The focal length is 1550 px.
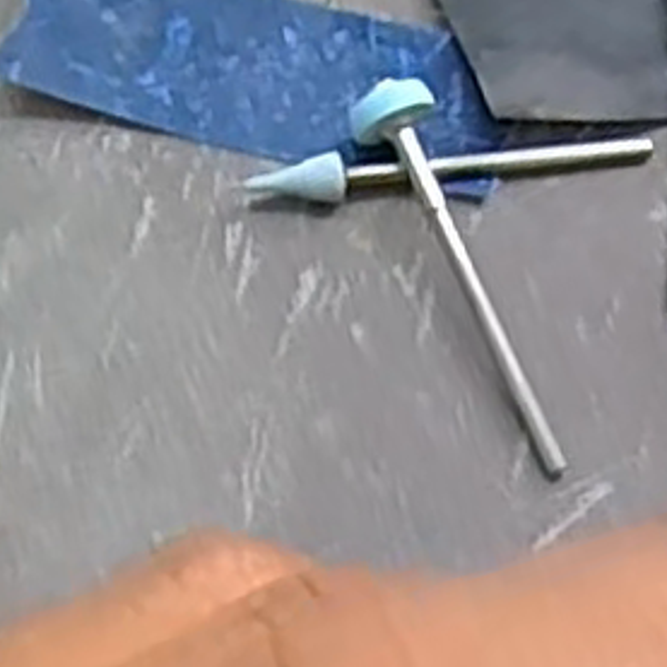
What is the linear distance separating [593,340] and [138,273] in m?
0.052

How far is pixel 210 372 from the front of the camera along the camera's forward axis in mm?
171

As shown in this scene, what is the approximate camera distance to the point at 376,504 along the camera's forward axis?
6.62 inches

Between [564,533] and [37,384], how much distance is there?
0.193 feet

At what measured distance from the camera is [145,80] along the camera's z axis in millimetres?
180

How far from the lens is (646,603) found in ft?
0.255

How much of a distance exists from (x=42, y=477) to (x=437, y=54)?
0.067 m

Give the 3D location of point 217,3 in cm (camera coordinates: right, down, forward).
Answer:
(-1.4, -3.9, 18.3)

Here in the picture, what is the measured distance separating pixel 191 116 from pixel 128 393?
0.034 metres

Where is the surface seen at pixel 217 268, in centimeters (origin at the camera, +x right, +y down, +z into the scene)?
(-1.3, -0.7, 17.5)

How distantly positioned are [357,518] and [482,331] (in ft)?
0.081

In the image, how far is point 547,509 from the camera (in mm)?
169

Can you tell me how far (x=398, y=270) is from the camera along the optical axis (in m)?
0.177

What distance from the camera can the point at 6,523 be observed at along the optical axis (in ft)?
0.539

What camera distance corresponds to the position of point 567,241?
17.9 centimetres

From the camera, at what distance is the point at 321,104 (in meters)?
0.183

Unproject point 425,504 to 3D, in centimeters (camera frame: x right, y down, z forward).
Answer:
(1.0, 1.8, 16.8)

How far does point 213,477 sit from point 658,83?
0.071m
